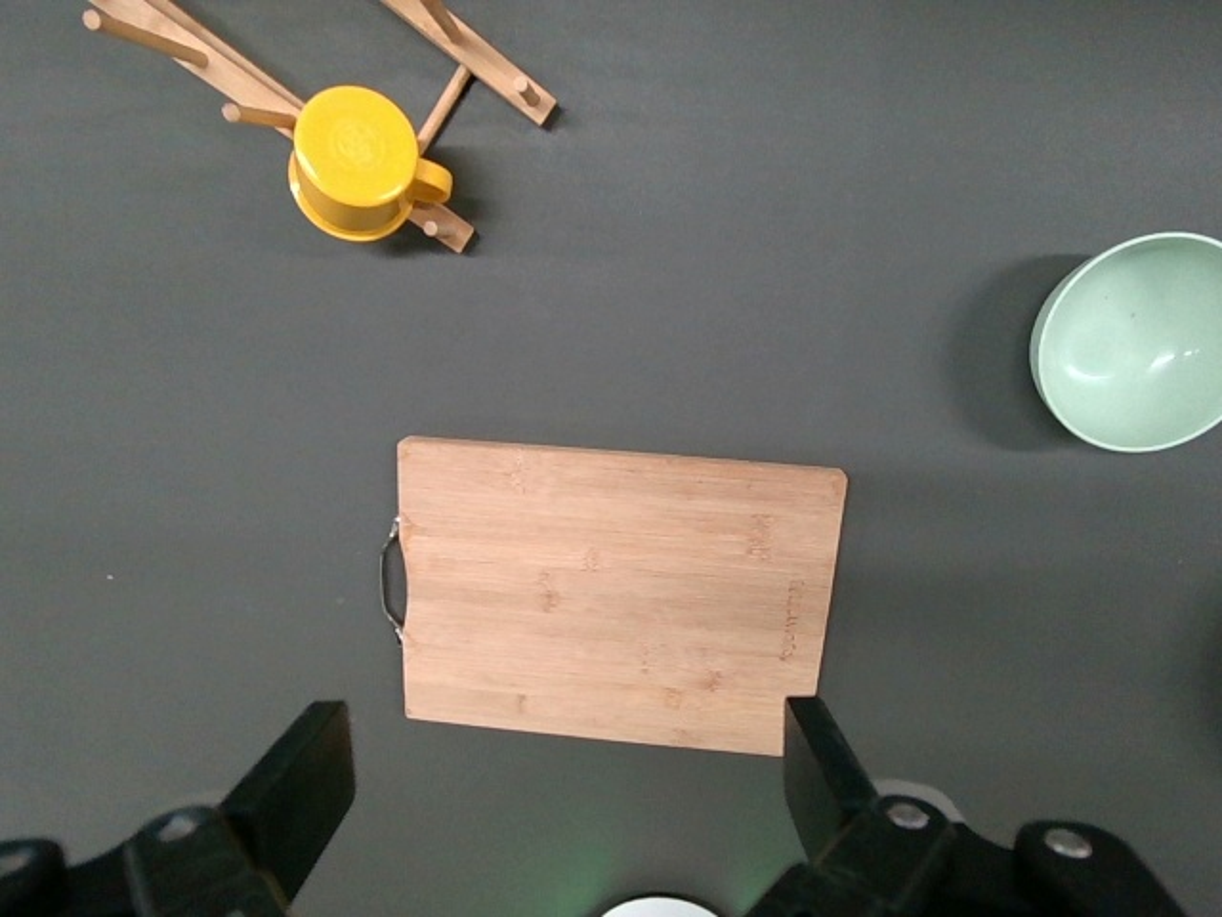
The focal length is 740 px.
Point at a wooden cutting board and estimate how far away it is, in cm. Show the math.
Position in the image: (625, 597)
Edges: (407, 578), (828, 614)
Apparent size = √((828 − 407)² + (614 − 578)²) = 423 px
Real size ≈ 32.5 cm
Depth = focal length × real size ÷ apparent size = 740 × 32.5 ÷ 423 = 56.9 cm
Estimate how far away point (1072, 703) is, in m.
0.573
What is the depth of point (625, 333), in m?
0.530
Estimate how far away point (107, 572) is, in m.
0.613
